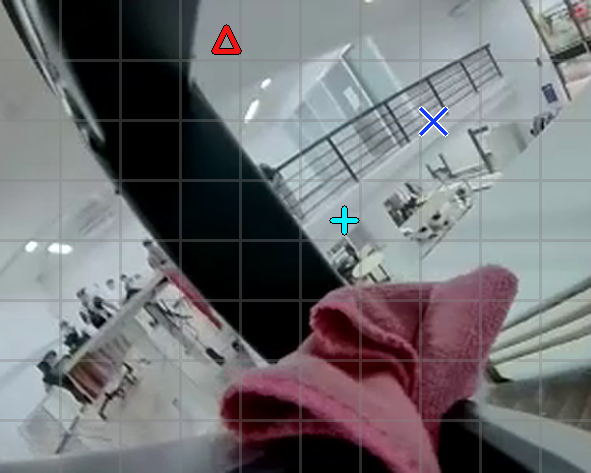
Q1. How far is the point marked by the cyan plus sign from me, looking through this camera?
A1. 4.31 meters

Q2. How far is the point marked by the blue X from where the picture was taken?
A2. 5.22 meters

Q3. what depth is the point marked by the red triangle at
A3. 3.89 meters

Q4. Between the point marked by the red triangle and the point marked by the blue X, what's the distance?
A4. 3.57 meters

